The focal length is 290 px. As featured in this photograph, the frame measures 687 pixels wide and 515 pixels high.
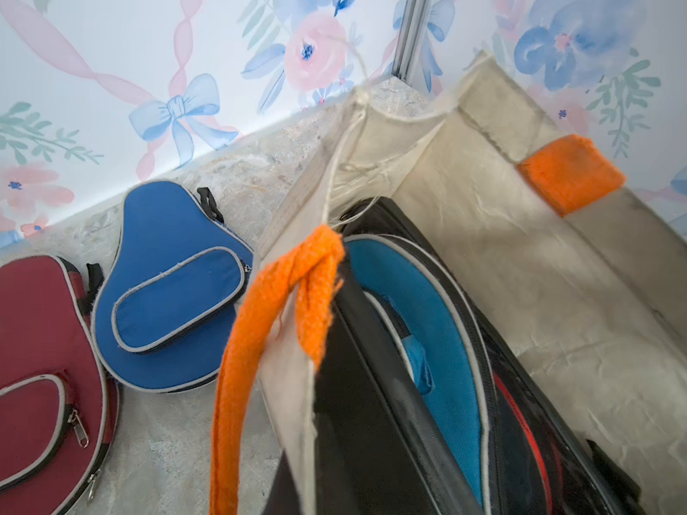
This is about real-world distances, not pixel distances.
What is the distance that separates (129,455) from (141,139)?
40.0 cm

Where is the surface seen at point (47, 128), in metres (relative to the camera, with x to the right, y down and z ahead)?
(-0.380, -0.155, 0.330)

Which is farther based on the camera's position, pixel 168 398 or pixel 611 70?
pixel 611 70

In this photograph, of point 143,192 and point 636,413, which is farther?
point 143,192

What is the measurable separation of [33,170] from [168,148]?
0.174 metres

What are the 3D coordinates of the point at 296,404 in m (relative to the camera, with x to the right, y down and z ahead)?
(-0.012, 0.034, 0.070)

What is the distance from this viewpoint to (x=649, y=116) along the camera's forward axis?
462 mm

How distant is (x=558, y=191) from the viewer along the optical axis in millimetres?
178

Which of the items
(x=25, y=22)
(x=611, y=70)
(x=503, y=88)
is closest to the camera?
(x=503, y=88)

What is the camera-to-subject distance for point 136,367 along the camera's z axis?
0.274 metres

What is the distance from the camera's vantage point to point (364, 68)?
1.949 ft

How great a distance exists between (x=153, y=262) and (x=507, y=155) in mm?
365

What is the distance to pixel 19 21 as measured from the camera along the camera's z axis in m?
0.267

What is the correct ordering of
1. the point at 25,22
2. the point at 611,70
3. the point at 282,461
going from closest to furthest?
the point at 282,461
the point at 25,22
the point at 611,70

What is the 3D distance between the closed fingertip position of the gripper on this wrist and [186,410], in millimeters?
268

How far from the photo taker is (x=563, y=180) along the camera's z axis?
17.5 cm

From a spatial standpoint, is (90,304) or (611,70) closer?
(90,304)

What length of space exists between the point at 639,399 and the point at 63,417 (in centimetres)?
43.0

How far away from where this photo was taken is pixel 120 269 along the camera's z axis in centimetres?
32.1

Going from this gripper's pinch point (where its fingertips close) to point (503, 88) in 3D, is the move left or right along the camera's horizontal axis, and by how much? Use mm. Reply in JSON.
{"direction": "right", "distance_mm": 99}

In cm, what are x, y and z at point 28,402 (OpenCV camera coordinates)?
(-29.6, 12.8, 23.5)

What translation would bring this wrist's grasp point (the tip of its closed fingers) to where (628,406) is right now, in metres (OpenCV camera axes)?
(0.177, 0.030, 0.095)

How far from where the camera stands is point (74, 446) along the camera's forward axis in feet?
0.771

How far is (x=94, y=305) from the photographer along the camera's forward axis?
29.8 centimetres

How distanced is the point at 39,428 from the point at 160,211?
0.252 metres

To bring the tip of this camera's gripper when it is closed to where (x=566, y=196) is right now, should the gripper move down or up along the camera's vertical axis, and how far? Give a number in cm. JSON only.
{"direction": "up", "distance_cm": 8.4}

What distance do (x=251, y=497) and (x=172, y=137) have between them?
47.8 centimetres
